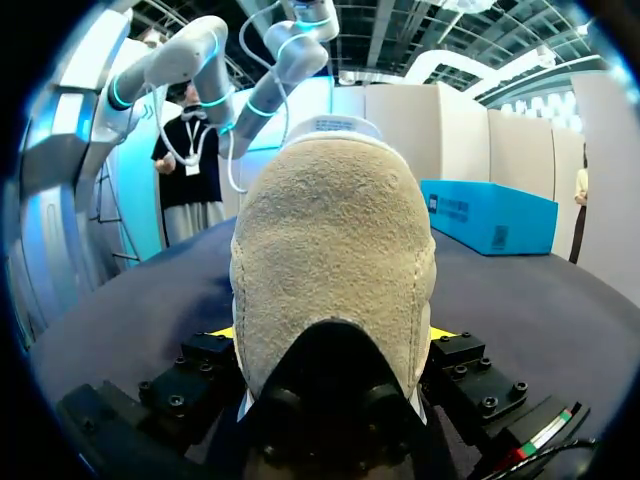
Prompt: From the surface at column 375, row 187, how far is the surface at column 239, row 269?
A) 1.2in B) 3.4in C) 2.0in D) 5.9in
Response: C)

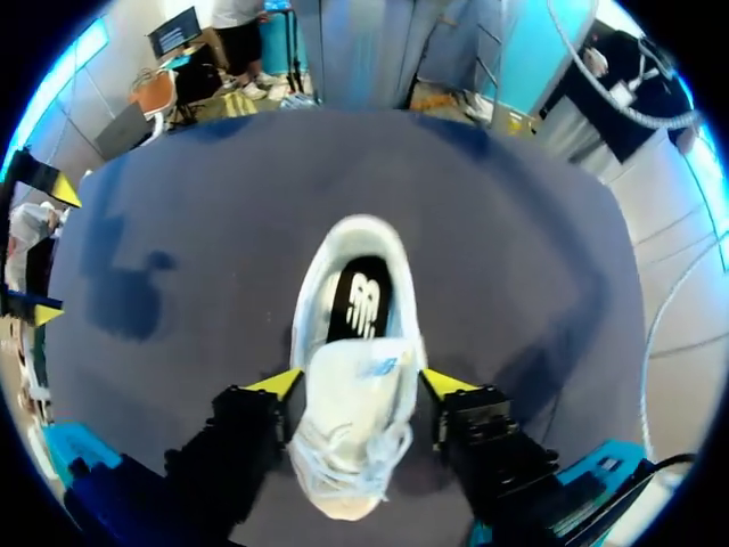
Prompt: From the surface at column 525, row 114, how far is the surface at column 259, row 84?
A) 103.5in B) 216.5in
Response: A)

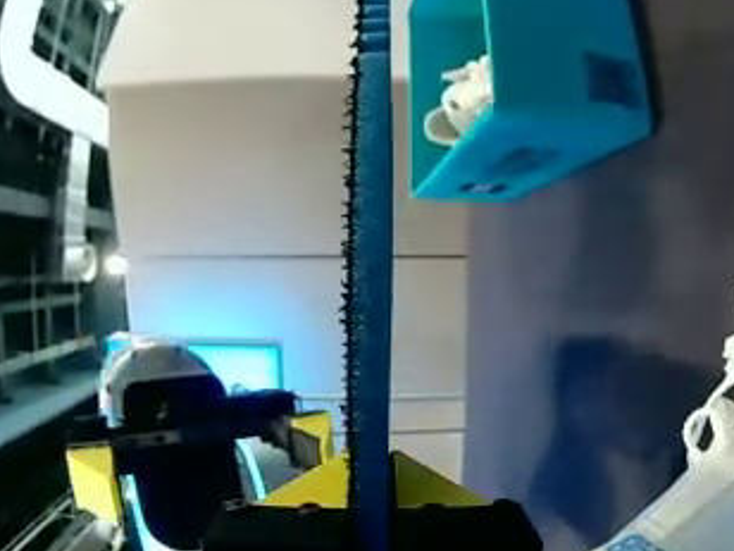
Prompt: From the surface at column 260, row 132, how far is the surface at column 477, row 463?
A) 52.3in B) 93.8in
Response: A)

